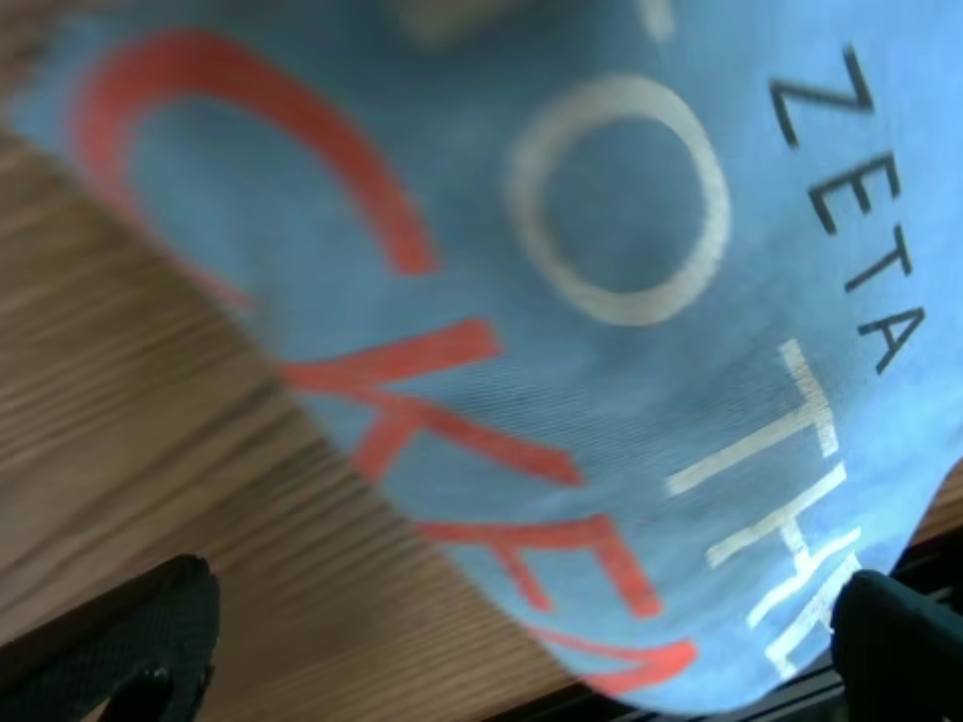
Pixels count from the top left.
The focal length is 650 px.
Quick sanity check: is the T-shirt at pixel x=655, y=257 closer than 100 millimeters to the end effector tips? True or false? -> True.
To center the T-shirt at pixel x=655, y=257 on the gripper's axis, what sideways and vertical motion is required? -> Right by 21 millimeters / up by 41 millimeters.
